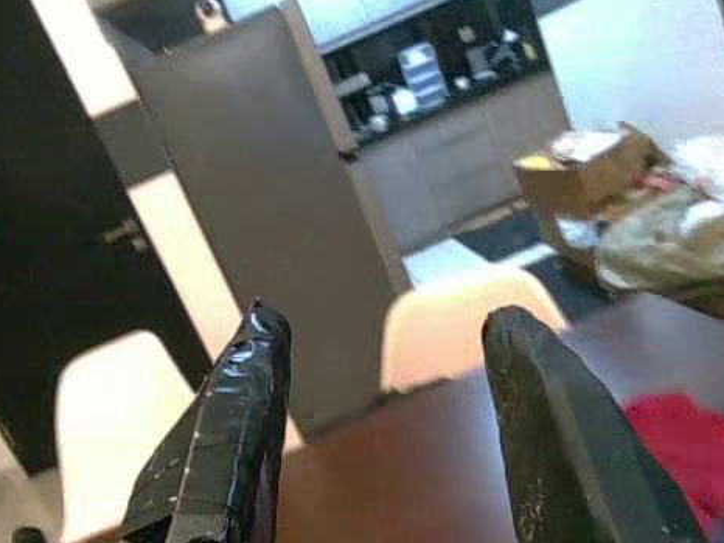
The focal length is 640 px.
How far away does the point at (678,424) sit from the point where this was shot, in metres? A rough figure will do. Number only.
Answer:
0.43
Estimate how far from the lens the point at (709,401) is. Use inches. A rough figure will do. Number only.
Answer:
18
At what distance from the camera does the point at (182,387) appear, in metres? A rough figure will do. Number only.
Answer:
1.13
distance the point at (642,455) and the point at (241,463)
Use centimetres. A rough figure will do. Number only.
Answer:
5
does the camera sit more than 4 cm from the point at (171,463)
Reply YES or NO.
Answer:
YES
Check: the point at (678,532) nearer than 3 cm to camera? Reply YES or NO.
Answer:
NO
